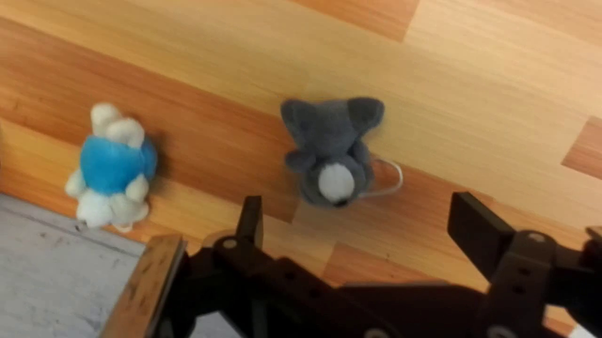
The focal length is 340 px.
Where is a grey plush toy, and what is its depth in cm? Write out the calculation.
Location: (329, 132)
Endpoints: (332, 100), (335, 207)
Span in the image = sqrt((335 - 332)**2 + (207 - 100)**2) = 107 px
Physical span ~ 5.7 cm
Depth = focal length * physical span / span in the image = 340 * 5.7 / 107 = 18.1 cm
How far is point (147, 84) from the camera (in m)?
0.208
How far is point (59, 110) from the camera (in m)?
0.217
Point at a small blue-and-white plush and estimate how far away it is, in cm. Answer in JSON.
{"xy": [112, 164], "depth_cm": 18.7}
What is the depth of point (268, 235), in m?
0.232
